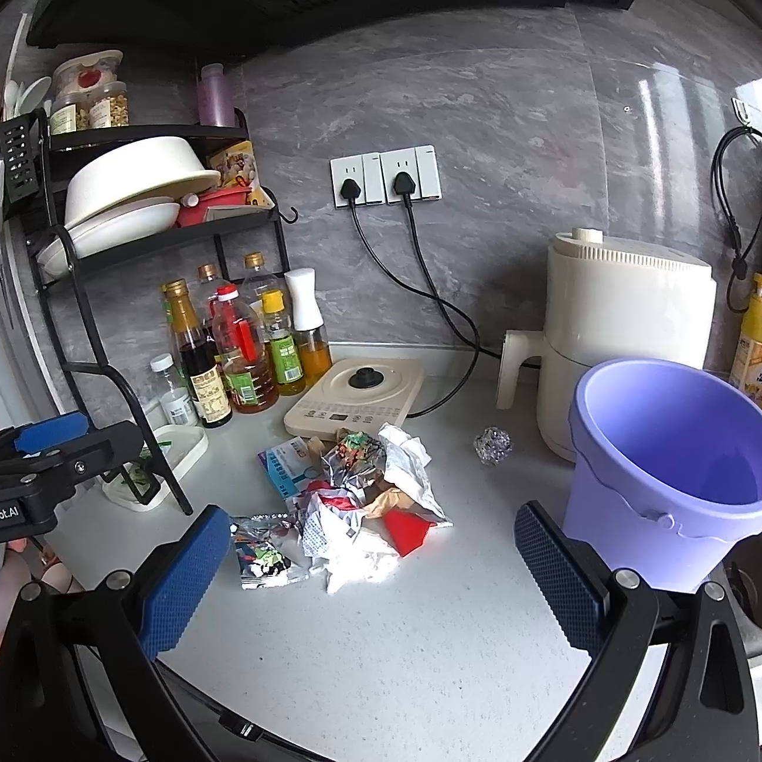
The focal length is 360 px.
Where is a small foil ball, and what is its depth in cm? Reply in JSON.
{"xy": [493, 445], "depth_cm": 39.6}
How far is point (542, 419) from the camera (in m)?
0.421
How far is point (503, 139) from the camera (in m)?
0.397
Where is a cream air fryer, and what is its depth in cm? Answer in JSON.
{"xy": [620, 297], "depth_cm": 26.9}
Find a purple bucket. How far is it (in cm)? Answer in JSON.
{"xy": [646, 427], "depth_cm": 27.6}
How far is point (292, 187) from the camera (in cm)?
54.7
